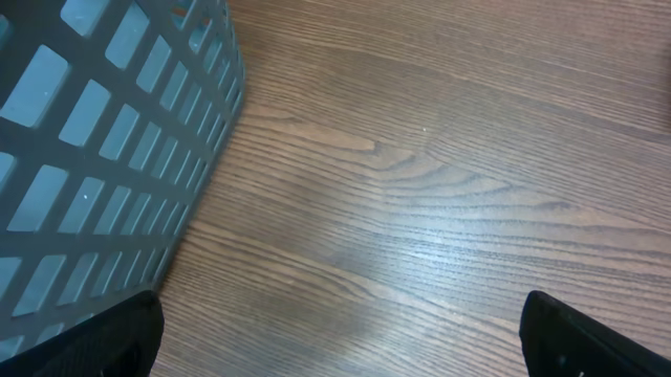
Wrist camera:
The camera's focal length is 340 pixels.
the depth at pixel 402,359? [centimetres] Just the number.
28.8

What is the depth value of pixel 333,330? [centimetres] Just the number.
29.3

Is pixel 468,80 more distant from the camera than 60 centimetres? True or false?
False

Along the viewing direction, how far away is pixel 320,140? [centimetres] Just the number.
32.4

